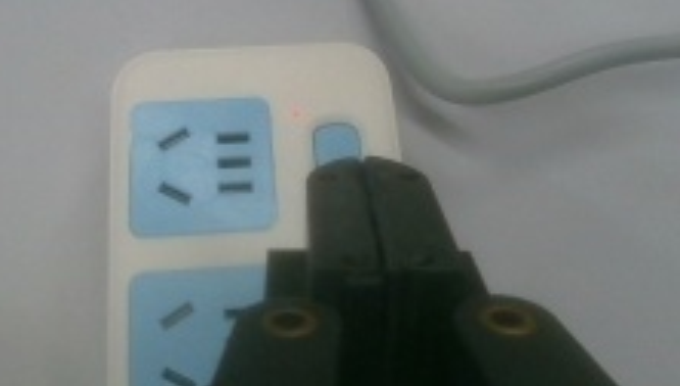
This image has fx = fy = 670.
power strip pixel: [246, 246]
